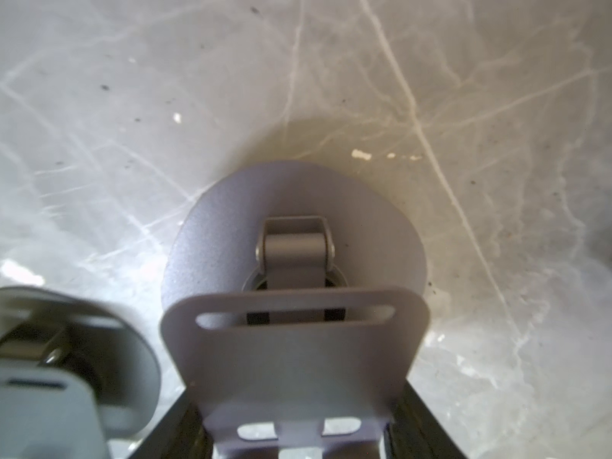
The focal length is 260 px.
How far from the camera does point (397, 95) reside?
78 millimetres

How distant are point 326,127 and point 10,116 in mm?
97

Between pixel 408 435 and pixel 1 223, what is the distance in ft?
0.466

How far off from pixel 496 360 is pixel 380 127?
0.355 ft

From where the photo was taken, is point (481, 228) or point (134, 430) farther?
point (134, 430)

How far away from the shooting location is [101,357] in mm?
104

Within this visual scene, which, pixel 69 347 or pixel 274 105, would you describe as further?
pixel 69 347

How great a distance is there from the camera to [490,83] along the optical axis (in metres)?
0.078

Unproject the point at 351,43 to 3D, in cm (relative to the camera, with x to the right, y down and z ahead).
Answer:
(1.2, -4.8, 7.3)

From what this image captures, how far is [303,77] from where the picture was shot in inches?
2.96

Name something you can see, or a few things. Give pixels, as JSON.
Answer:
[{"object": "phone stand", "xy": [292, 357]}]

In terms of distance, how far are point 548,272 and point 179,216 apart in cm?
13.7

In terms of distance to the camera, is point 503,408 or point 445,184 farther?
point 503,408

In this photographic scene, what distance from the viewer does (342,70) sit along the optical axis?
2.95 inches

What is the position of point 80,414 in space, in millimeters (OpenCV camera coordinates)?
(-85, 65, 93)

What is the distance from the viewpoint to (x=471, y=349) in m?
0.113

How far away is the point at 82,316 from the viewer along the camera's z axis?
0.098m

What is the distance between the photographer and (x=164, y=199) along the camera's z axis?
86mm
